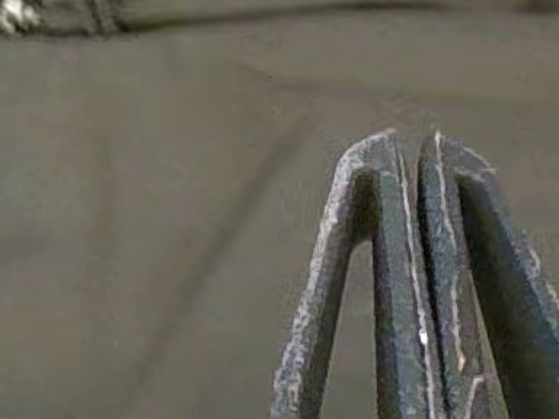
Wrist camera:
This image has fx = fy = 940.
**Question:** depth from camera for pixel (114,73)
Give it in metres.
**Answer:** 0.331 metres

**Question:** Find the depth of pixel (127,104). Give it in metres.
**Answer:** 0.333 metres

**Question:** How far back from the lens is pixel (242,64) in metres?
**Answer:** 0.327 metres

**Question:** At what distance from the camera does pixel (323,86) appear in metres?
**Answer:** 0.327 metres

**Question:** how far away is pixel (66,25) from pixel (114,73)
Give it in metres.
**Answer:** 0.023 metres

**Question:** What's the depth to pixel (58,237) in metres?
**Answer:** 0.337 metres

**Question:** Find the distance between pixel (66,25) and the camera. Give it in metres.
**Answer:** 0.325 metres

